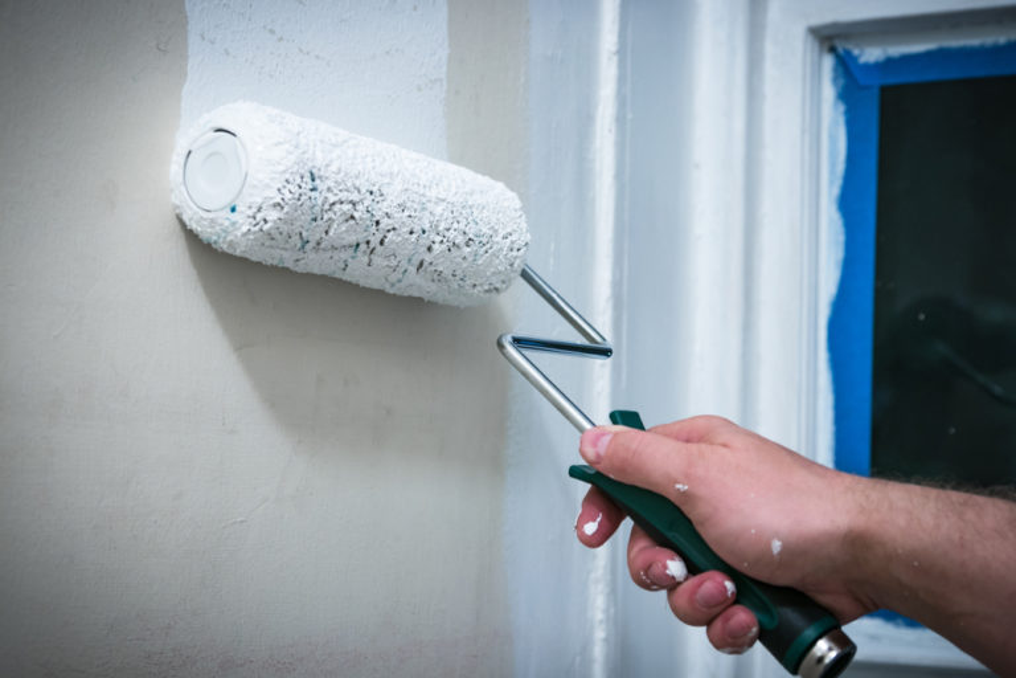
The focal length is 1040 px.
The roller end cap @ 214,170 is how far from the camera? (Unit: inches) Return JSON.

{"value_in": 22.1}

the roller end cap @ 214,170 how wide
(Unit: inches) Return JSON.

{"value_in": 1.7}

